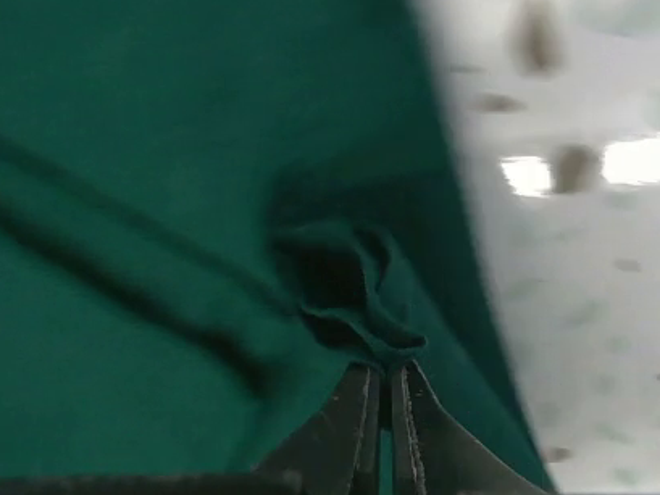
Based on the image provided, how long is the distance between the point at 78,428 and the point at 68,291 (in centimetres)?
7.4

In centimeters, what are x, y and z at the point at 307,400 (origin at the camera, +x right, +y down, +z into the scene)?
(-0.9, 6.4, 26.3)

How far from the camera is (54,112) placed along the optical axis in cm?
24.1

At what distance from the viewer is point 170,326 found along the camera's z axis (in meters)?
0.269

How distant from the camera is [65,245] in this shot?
268mm

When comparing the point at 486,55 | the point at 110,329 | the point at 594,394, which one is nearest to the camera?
the point at 486,55

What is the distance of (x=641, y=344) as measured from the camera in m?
0.222

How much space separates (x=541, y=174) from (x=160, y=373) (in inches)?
7.09

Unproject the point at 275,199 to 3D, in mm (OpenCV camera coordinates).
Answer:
(-19, -17, 232)

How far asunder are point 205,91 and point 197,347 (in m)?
0.106

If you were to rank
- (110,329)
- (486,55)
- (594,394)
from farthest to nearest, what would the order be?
1. (110,329)
2. (594,394)
3. (486,55)

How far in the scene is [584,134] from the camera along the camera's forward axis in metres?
0.194

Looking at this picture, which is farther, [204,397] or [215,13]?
[204,397]

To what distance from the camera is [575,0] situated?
17.8 centimetres

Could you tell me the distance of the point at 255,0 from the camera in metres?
0.205

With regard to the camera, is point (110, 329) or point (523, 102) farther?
point (110, 329)

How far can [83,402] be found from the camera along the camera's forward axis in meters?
0.300

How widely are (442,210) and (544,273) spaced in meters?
0.043

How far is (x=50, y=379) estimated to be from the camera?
0.301m

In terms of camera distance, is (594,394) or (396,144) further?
(594,394)

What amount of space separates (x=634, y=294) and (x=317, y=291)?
0.379 ft

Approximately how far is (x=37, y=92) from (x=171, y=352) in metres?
0.111

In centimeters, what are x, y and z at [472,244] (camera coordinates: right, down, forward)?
(5.0, -0.1, 22.1)
